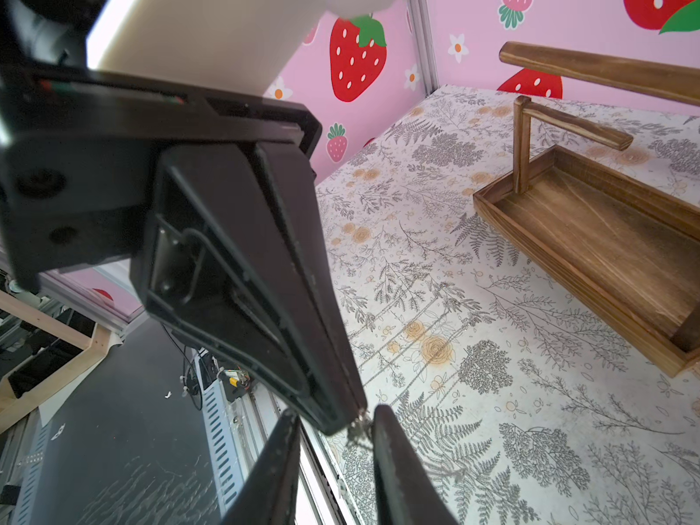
Q: For this image, determine the depth of the point at column 664, row 88.
A: 208 mm.
Q: Going by depth from the camera, is the point at column 499, row 308 the nearer one relative to the point at column 630, row 49? (yes/no)
A: Yes.
Q: Give me the depth of the stand @ column 600, row 235.
A: 418 mm.
